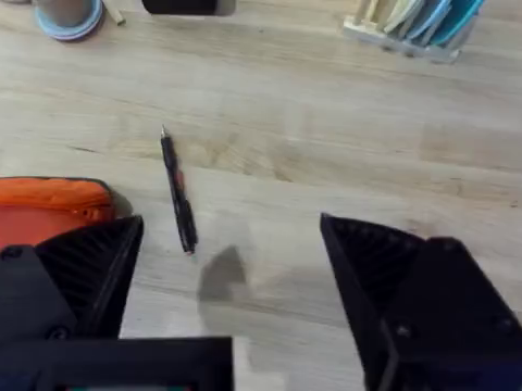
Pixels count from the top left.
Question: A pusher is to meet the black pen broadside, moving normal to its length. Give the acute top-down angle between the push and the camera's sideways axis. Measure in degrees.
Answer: 18

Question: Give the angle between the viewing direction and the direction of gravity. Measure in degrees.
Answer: 13

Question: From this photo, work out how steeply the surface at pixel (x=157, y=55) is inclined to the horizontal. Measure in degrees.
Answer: 0

